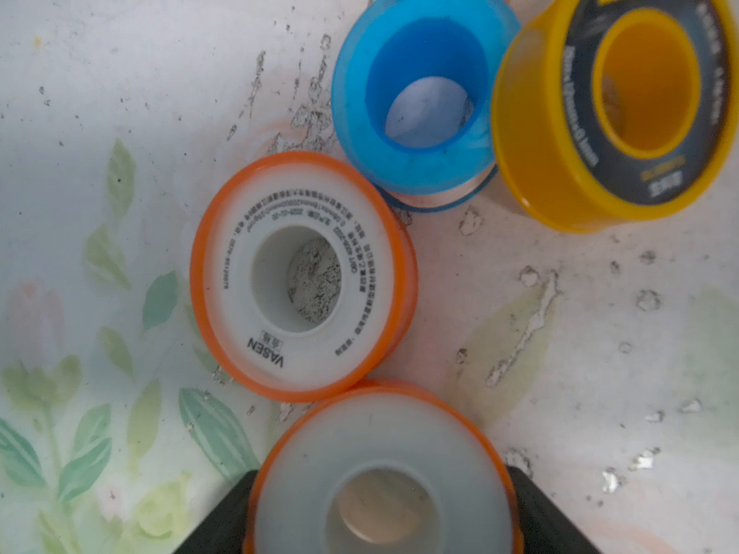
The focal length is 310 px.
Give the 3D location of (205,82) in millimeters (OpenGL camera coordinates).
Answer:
(-65, 72, -131)

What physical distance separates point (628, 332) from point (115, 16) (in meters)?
0.227

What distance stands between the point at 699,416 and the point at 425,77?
13.0cm

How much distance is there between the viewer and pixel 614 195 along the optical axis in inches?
2.65

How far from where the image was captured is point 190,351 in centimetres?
13.2

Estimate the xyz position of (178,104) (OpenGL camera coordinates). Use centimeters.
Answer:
(-7.8, 6.6, -13.5)

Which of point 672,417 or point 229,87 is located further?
point 229,87

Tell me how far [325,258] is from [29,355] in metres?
0.160

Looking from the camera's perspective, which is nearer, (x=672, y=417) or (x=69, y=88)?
(x=672, y=417)

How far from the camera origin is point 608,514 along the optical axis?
0.298ft

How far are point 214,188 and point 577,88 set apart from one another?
0.124 m

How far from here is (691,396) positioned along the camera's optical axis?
8.7 centimetres

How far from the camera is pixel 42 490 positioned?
0.503ft

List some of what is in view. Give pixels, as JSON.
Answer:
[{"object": "orange tape roll", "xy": [380, 442]}]

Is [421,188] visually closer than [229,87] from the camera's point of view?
Yes

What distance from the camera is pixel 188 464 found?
0.131 m

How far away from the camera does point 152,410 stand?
0.447 feet

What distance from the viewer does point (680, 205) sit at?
69mm
